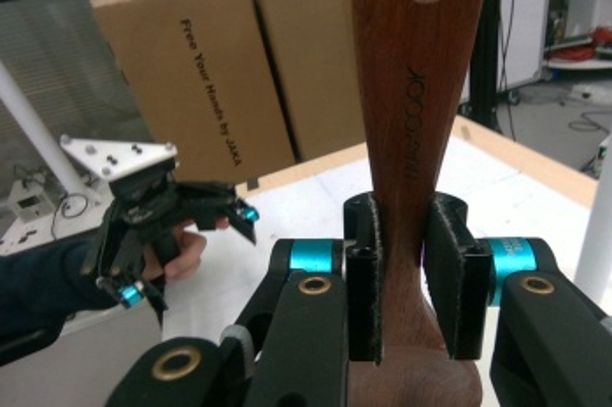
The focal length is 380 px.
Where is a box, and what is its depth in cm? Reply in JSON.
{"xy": [186, 42], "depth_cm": 155.8}
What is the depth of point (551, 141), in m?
1.843
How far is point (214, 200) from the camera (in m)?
0.366
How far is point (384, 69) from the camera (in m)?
0.069
